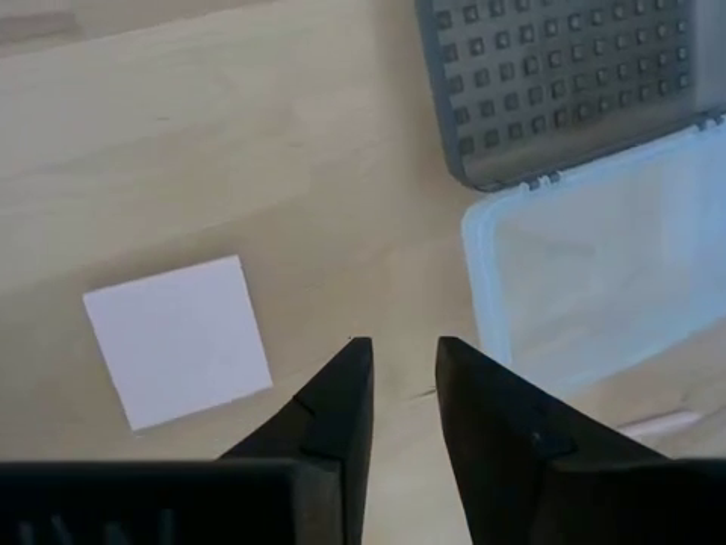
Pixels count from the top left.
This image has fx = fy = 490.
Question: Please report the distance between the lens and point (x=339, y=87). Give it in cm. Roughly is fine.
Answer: Somewhere near 26 cm.

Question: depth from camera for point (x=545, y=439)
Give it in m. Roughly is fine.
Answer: Looks like 0.06 m.

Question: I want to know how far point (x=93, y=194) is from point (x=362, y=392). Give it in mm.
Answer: Around 215 mm.

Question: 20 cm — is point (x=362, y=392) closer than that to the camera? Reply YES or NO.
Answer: YES

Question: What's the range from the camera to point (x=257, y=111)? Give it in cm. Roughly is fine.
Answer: I'd estimate 25 cm.

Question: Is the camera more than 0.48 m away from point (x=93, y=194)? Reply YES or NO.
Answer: NO

